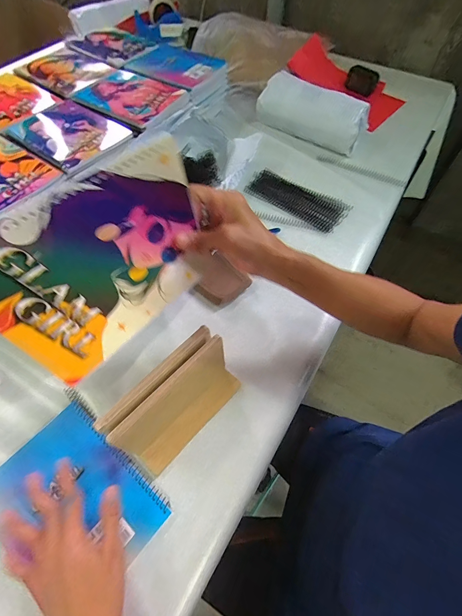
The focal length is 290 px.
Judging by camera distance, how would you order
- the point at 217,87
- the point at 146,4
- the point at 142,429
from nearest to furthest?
the point at 142,429, the point at 217,87, the point at 146,4

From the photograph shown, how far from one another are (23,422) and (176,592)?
0.290 m

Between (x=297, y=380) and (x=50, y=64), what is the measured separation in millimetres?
925

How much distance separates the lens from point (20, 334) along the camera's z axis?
236 millimetres

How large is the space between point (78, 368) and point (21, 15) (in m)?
1.640

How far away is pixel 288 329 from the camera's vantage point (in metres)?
0.471

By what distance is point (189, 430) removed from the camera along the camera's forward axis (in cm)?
38.0

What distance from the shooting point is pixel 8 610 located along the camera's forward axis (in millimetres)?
300

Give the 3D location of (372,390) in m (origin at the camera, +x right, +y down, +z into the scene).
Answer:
(0.612, 0.360, 1.238)

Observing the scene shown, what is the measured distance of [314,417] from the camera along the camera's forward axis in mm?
580

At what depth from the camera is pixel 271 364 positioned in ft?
1.450

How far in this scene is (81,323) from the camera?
0.866ft

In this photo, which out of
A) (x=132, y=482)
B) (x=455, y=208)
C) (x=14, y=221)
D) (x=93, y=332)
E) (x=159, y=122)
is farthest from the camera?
(x=455, y=208)

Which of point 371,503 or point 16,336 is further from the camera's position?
point 371,503

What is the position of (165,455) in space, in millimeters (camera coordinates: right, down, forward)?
(-83, 189, 365)

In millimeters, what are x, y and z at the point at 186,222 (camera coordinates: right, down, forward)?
(-45, -86, 295)

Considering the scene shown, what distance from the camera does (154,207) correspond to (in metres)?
0.264

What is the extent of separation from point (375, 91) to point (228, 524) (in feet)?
3.796

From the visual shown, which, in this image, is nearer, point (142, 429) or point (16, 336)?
point (16, 336)

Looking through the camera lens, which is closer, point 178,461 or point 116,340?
point 116,340

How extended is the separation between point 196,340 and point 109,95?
2.042 feet

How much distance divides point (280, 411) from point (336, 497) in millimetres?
123

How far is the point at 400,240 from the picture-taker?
1464mm
